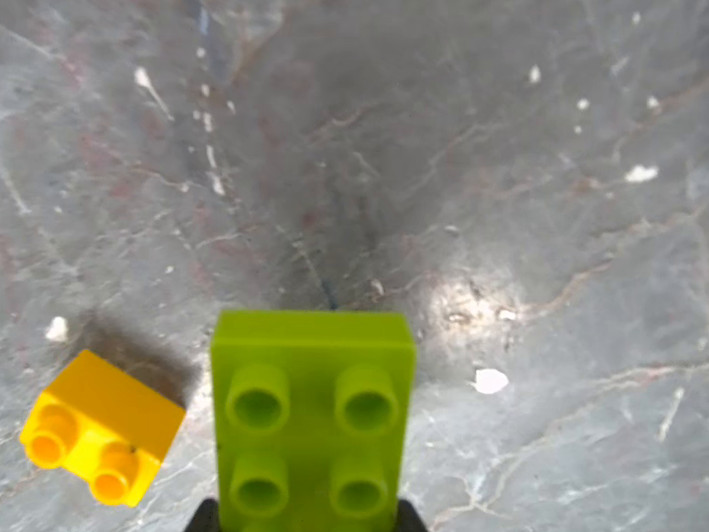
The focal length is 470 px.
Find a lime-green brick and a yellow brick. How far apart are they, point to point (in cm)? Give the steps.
Lime-green brick: at (311, 372), depth ~ 7.3 cm
Yellow brick: at (99, 427), depth ~ 10.7 cm
Offset in the image plane ~ 5.3 cm
Depth offset = 10.7 - 7.3 = 3.4 cm
Straight-line distance = sqrt(offset in the image plane**2 + depth offset**2) = sqrt(5.3**2 + 3.4**2) = 6.3 cm
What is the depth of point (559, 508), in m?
0.128
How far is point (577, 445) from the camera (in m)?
0.122
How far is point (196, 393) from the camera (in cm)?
12.5
